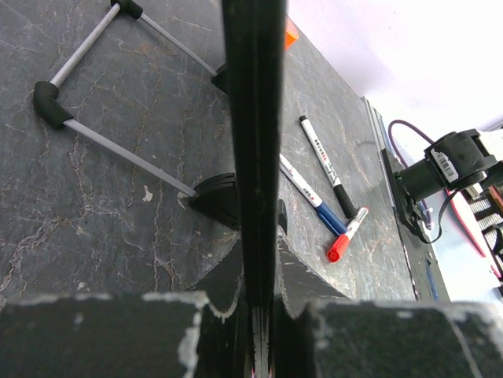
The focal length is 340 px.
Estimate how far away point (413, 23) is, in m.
0.702
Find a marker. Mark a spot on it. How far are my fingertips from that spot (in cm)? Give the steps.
Where the fingertips would meet: at (262, 232), depth: about 14.9 cm
Marker: at (336, 185), depth: about 40.0 cm
Ahead = object depth - fingertip depth = 40.0 - 14.9 = 25.1 cm
Right of the fingertips: about 8.3 cm
Down from the fingertips: about -2.4 cm
Straight-line distance = sqrt(ahead^2 + right^2 + down^2) = sqrt(25.1^2 + 8.3^2 + (-2.4)^2) = 26.5 cm
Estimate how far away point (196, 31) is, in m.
0.350
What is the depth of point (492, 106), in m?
0.830
